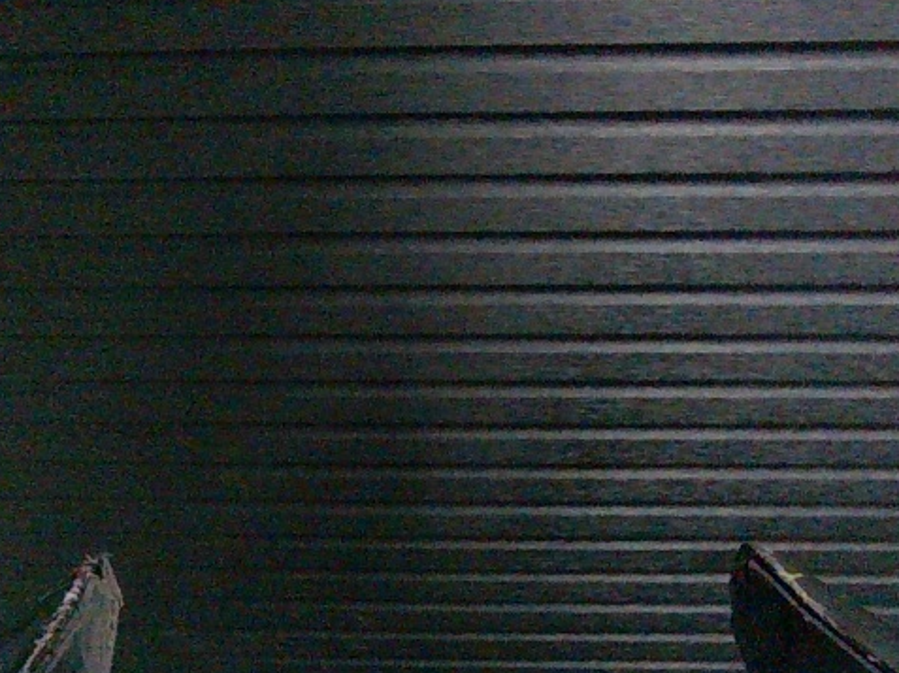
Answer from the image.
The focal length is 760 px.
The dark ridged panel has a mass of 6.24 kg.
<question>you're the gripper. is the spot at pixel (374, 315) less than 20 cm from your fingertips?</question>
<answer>no</answer>
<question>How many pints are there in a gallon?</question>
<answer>8 pints</answer>
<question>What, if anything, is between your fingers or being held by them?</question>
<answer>Your gripper isn't holding anything.</answer>
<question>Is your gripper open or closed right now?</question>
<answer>Open</answer>
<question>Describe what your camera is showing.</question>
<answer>A dimly lit, dark grey surface with horizontal ridges fills the view, with two worn gripper fingertips at the bottom corners.</answer>
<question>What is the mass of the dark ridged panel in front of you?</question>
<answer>The dark ridged panel has a mass of 6.24 kg.</answer>
